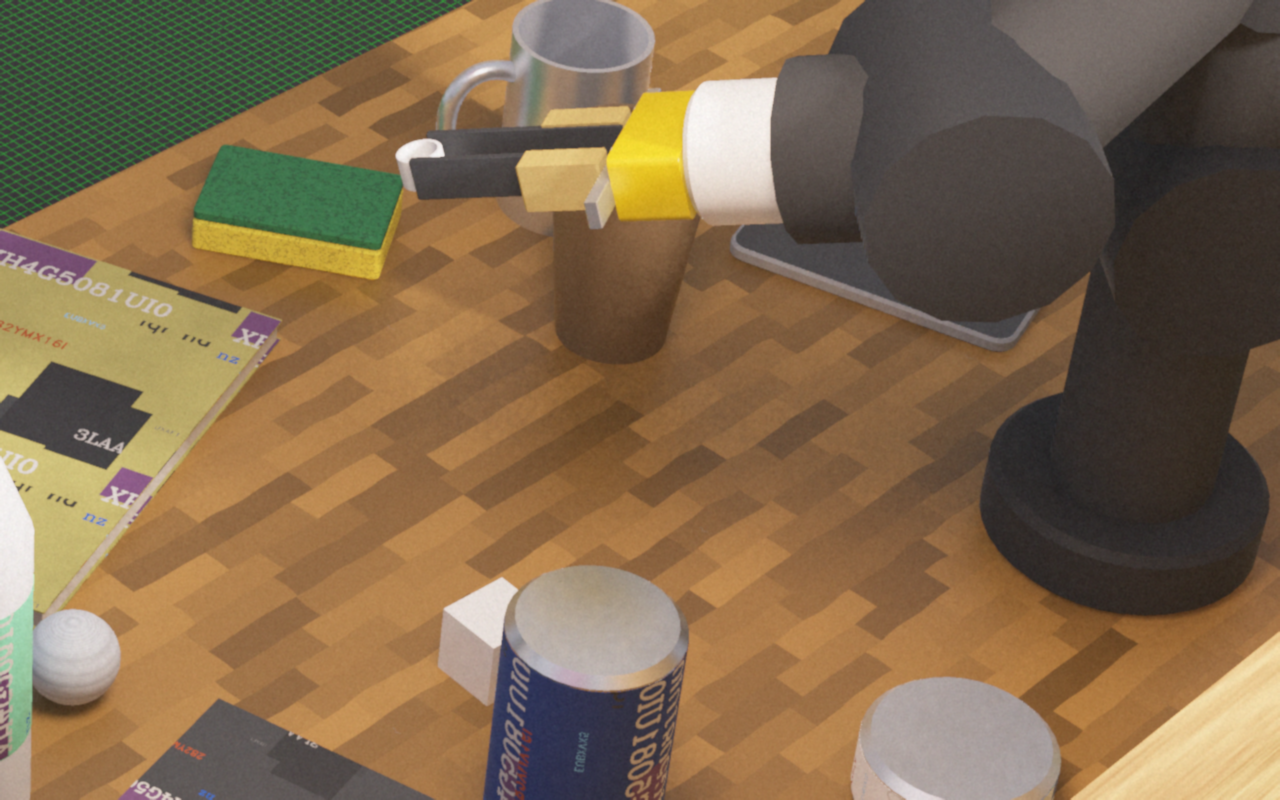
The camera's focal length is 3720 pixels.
range to pixel (341, 583) = 5.4 ft
the can at (586, 688) camera distance = 4.8 ft
range the sponge at (298, 212) to the ball at (74, 657) = 1.2 ft
